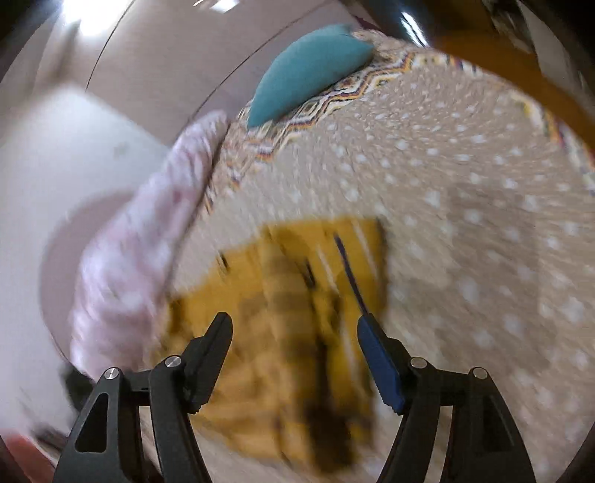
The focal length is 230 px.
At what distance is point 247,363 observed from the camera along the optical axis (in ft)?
0.782

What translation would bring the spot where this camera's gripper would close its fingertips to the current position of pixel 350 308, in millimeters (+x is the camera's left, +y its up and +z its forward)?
(-44, -6, 47)

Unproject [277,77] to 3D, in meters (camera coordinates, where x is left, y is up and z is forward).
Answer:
(0.045, 0.488, 0.486)

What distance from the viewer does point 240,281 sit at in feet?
1.075

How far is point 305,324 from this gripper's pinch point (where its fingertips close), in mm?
57

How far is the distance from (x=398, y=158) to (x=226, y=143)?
0.945 metres

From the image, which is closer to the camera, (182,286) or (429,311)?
(429,311)

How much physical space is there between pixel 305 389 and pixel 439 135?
297mm

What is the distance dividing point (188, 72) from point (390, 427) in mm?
2272

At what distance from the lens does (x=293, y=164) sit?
0.400 meters

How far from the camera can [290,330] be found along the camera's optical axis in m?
0.177

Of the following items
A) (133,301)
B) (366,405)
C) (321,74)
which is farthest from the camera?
(133,301)

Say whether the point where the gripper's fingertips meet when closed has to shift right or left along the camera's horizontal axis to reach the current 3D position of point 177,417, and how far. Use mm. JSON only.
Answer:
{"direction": "left", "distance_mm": 34}

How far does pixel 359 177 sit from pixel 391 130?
91 millimetres

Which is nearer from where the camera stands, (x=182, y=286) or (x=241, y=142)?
(x=182, y=286)

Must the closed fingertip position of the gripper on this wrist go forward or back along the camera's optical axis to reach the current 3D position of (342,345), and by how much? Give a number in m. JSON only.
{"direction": "forward", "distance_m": 0.035}

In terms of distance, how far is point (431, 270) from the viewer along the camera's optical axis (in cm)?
16.6

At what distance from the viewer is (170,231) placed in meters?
0.664

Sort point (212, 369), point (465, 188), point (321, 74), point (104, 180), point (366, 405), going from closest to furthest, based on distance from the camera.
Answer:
point (212, 369) → point (366, 405) → point (465, 188) → point (321, 74) → point (104, 180)

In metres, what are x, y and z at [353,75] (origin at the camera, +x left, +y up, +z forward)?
(-0.150, 0.451, 0.427)

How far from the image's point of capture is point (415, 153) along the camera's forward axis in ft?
0.725

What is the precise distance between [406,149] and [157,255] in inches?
27.46

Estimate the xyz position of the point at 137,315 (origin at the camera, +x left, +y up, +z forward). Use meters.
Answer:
(0.523, -0.200, 0.614)

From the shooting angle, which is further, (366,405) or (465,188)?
(465,188)

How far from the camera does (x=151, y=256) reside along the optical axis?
0.616m

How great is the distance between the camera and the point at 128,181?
1514mm

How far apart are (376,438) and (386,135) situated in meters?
0.344
